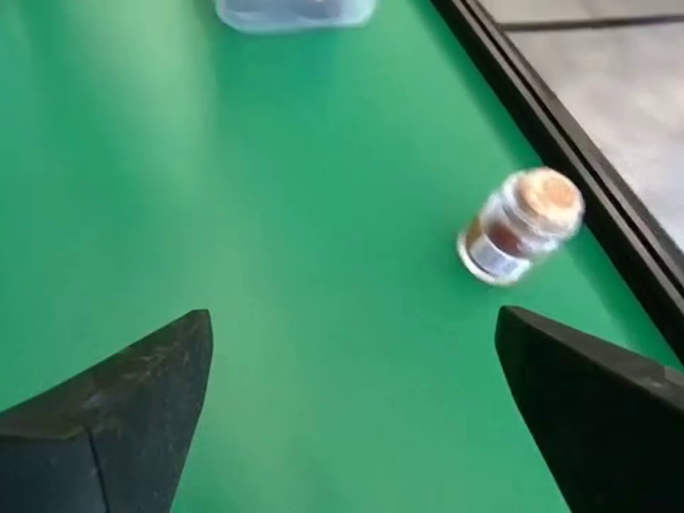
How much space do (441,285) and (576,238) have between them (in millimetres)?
101

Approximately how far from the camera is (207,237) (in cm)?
23.7

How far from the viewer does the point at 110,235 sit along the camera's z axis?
0.225m

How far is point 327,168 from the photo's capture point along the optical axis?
28.0 cm

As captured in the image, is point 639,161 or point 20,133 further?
point 639,161

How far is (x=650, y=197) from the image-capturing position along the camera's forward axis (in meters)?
1.604

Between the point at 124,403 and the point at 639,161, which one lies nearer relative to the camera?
the point at 124,403

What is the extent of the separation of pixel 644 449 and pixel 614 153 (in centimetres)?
189.1

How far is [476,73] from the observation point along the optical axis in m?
0.363

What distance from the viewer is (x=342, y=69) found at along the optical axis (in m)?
0.332

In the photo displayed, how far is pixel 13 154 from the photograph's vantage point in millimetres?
236

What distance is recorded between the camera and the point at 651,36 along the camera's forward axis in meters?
2.169

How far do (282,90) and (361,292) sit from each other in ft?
0.504

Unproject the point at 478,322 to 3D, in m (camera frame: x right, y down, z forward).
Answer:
(0.070, 0.035, 0.248)

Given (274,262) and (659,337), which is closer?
(274,262)

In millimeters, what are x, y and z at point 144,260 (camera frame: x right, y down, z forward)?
(-98, 2, 222)

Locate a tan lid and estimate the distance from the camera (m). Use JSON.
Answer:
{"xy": [549, 197], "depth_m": 0.222}

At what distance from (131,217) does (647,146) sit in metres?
1.966
